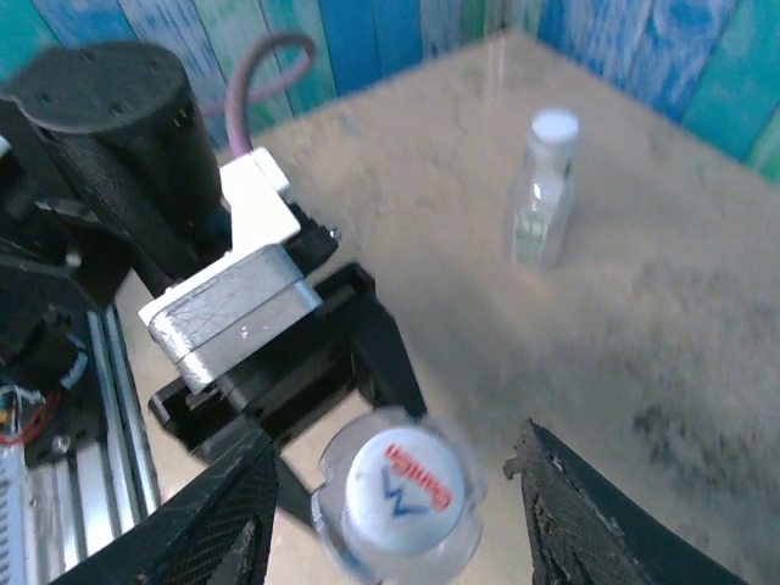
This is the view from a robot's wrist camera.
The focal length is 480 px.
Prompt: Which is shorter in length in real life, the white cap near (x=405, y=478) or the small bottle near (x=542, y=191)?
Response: the white cap

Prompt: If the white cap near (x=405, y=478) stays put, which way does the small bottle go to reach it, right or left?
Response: left

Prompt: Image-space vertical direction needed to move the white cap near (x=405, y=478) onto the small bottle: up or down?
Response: up

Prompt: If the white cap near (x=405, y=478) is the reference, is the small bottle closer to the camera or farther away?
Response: farther

